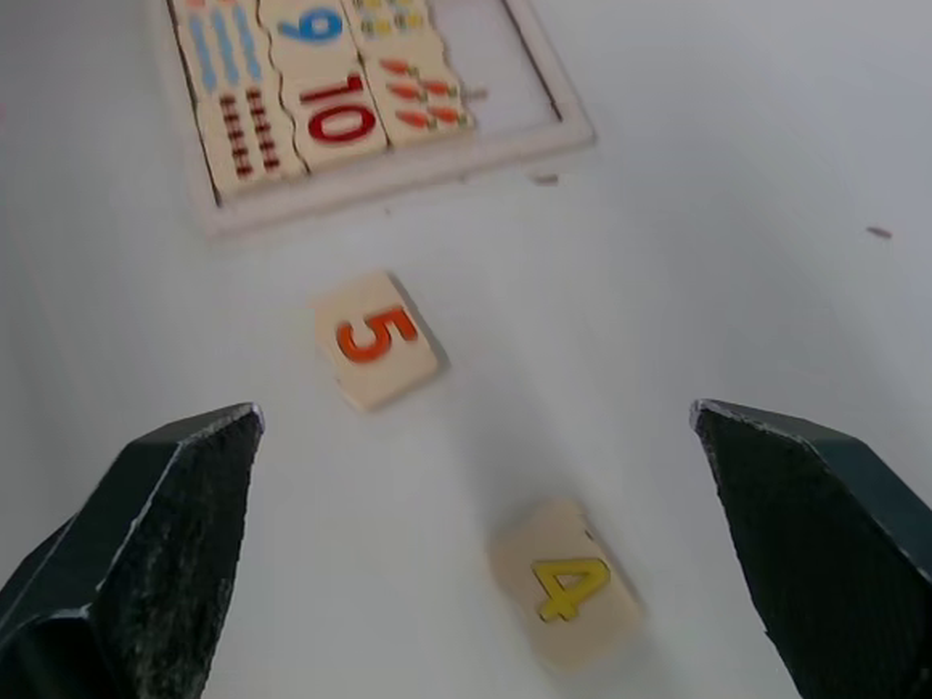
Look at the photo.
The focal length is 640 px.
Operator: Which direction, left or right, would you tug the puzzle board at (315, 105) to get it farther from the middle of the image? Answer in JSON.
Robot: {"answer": "left"}
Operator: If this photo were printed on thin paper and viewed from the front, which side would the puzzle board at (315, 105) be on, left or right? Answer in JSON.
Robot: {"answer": "left"}
